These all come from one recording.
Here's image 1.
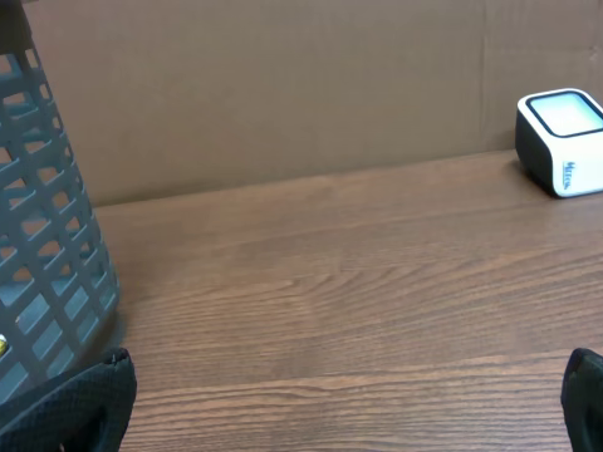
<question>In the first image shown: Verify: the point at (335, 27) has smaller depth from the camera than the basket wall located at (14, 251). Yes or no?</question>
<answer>No.</answer>
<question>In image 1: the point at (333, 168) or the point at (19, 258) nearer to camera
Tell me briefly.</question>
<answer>The point at (19, 258) is closest.</answer>
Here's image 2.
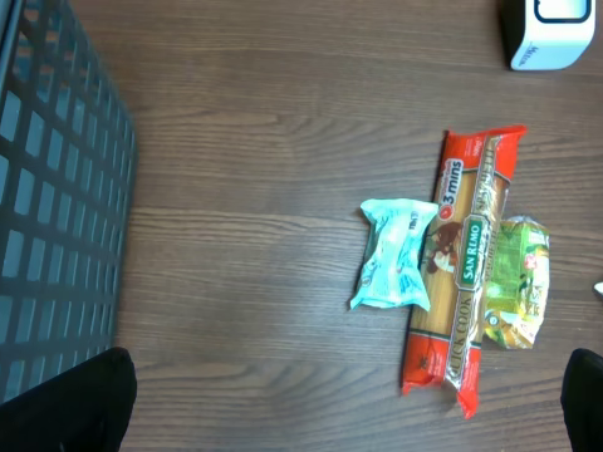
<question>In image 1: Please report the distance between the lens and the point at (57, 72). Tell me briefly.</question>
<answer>It's about 605 mm away.</answer>
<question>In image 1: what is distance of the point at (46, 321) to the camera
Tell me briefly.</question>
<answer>Maybe 286 mm.</answer>
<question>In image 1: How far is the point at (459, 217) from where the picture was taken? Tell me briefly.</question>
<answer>Estimated at 448 mm.</answer>
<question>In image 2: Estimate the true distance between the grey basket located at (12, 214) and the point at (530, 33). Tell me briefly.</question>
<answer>Estimated: 530 mm.</answer>
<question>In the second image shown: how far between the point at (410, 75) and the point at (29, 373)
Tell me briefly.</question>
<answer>approx 481 mm</answer>
